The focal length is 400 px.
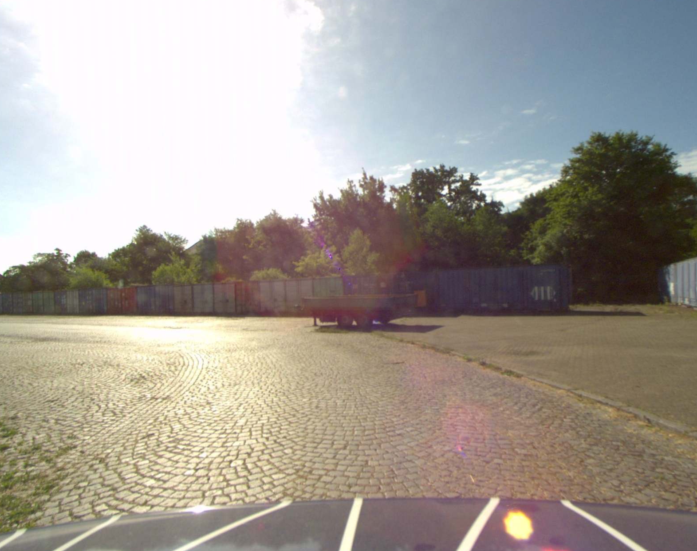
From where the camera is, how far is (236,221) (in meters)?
61.6

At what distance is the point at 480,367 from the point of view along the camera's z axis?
8.20 metres

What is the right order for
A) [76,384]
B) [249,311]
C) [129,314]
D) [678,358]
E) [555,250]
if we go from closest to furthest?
[76,384] < [678,358] < [249,311] < [555,250] < [129,314]

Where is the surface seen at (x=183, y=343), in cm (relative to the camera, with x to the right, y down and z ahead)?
(-602, 249, 1480)

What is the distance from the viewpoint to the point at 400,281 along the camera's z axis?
24642 mm

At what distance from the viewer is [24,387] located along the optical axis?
7.65 m

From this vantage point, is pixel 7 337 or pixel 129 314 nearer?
pixel 7 337

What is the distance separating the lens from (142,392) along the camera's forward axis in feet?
23.7

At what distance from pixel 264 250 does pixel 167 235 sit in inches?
1287

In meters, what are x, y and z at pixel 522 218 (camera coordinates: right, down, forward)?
(29.84, -9.68, 68.87)

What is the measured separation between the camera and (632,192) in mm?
31381

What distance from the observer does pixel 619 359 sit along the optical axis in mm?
8413

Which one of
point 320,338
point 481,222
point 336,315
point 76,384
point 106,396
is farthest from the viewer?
point 481,222

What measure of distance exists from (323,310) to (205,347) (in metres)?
6.33

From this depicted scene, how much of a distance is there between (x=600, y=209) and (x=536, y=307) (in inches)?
607

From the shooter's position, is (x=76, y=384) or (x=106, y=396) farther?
(x=76, y=384)

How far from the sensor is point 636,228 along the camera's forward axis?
104ft

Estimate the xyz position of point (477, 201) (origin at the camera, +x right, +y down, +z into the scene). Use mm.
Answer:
(25580, -14455, 79817)

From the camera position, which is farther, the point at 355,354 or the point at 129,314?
the point at 129,314

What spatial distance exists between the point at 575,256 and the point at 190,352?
1178 inches

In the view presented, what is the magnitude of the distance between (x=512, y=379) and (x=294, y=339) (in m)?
8.99

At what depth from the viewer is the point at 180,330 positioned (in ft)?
69.2

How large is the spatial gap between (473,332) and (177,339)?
11.3 m
